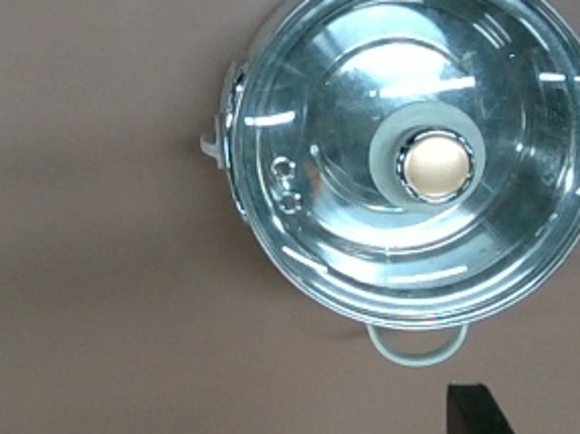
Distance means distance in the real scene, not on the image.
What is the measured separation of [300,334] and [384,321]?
0.150 metres

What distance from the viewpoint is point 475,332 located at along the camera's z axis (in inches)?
26.45

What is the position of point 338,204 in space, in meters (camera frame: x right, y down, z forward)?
(0.036, -0.010, 0.585)

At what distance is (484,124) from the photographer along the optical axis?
0.563 m

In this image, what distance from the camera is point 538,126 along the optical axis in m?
0.541

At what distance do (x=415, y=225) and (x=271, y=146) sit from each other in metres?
0.130

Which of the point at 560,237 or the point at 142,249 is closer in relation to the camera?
the point at 560,237

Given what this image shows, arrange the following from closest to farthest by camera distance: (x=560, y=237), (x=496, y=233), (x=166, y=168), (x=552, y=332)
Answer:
(x=560, y=237) < (x=496, y=233) < (x=166, y=168) < (x=552, y=332)

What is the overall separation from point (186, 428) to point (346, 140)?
0.957ft

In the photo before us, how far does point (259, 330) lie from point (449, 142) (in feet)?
0.917

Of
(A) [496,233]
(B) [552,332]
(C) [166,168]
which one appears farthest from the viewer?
(B) [552,332]

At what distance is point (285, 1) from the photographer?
596mm

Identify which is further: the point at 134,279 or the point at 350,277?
the point at 134,279

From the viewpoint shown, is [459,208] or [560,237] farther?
[459,208]

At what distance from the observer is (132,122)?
619 mm

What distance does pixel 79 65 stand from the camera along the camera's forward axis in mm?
607

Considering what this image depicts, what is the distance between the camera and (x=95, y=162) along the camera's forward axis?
0.627 meters

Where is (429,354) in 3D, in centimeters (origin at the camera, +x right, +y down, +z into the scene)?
(10.8, 10.5, 63.1)

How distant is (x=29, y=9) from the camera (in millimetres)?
594

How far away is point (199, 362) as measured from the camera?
2.210ft

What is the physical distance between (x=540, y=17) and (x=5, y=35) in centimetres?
40.1

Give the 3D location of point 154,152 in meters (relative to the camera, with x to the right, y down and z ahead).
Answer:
(-0.109, -0.053, 0.626)

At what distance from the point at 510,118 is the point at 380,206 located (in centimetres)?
11.3
